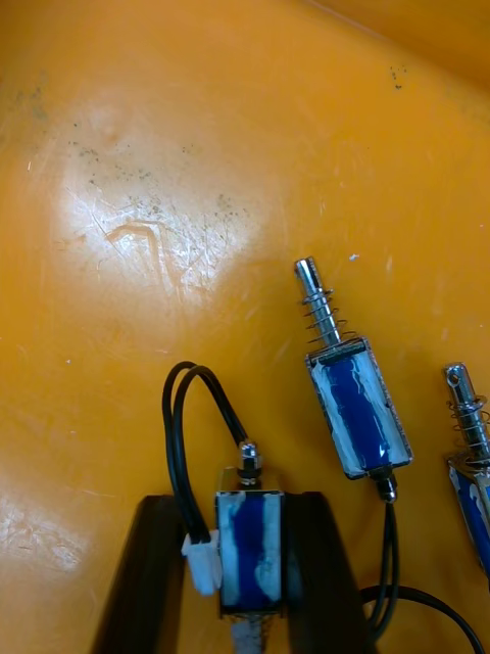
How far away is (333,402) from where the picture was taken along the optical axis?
0.09 meters

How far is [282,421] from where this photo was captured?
10.5 cm

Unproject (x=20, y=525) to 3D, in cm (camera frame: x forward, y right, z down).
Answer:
(10.8, -5.8, 5.7)

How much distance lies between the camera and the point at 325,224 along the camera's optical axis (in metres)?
0.10

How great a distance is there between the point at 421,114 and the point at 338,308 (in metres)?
0.06

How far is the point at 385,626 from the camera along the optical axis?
0.10m

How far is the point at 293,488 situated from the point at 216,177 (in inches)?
3.34

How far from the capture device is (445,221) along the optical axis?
10.4cm

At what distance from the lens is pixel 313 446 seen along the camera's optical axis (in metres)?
0.10

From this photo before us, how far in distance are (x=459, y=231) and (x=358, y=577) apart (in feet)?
0.31

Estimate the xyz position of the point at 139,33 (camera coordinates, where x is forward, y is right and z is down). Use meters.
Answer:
(0.108, -0.026, -0.077)

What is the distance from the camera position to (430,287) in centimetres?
10.4

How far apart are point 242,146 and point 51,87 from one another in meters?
0.06

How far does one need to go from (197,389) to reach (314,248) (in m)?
0.05

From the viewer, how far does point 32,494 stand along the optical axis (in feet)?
0.35

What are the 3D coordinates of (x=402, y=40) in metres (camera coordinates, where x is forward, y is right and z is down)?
(0.102, 0.043, -0.071)

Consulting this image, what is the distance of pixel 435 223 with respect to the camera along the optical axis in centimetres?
10.4
